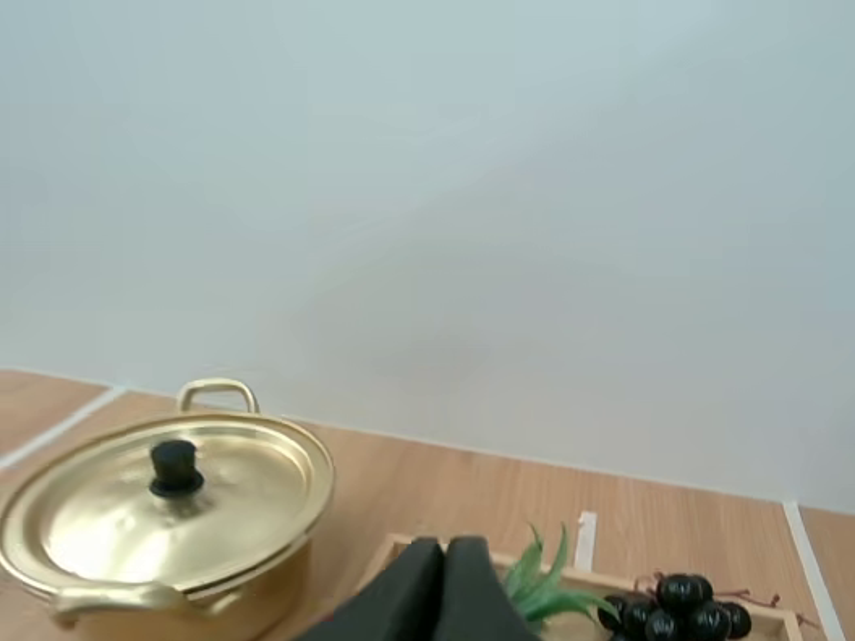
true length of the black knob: 3.1 centimetres.
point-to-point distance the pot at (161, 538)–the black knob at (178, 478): 3.7 centimetres.
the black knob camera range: 34.4 centimetres.
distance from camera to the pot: 32.0 centimetres.
